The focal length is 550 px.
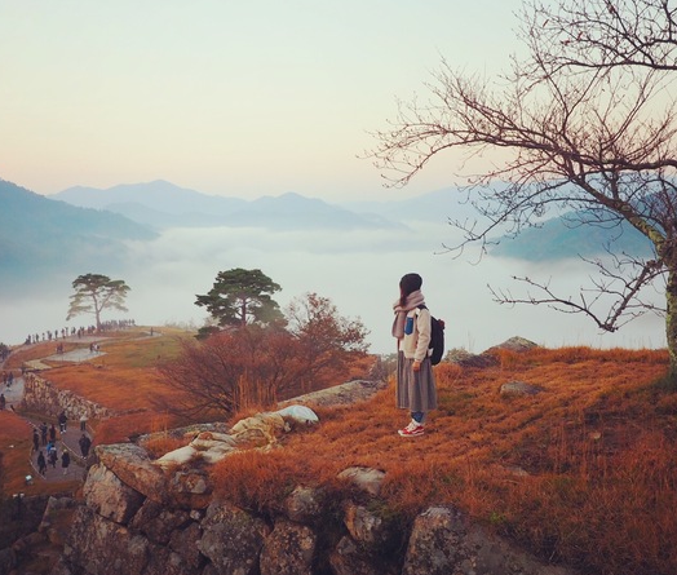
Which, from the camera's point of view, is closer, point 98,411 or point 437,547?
point 437,547

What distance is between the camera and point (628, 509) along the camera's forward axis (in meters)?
6.72

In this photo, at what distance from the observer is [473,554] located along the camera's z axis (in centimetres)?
693

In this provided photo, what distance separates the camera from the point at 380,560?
24.9ft

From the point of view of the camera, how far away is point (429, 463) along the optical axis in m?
8.34

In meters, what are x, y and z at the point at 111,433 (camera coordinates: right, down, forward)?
(-11.29, 7.22, 26.88)

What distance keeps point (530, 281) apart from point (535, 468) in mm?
2767

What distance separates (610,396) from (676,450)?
2.09 metres

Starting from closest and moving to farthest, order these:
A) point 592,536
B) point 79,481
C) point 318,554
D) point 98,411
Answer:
point 592,536, point 318,554, point 79,481, point 98,411

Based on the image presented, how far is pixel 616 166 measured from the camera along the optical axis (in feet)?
27.7

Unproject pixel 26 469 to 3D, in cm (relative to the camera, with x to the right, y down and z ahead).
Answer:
(-1809, 1054, 3104)

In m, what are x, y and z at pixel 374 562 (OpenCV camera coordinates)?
(0.42, 3.56, 7.57)

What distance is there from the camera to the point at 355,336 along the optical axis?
35.8 metres

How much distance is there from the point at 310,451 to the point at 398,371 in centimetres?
212

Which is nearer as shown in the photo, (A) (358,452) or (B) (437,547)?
(B) (437,547)

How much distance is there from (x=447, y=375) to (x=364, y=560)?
263 inches

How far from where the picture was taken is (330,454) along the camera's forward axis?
9.51 m

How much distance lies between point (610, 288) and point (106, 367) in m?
50.4

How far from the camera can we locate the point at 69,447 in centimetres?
3412

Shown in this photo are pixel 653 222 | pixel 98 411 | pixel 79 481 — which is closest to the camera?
pixel 653 222

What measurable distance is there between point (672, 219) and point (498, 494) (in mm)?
4471

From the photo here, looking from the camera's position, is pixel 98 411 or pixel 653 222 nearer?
pixel 653 222

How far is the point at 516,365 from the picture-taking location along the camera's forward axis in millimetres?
14289
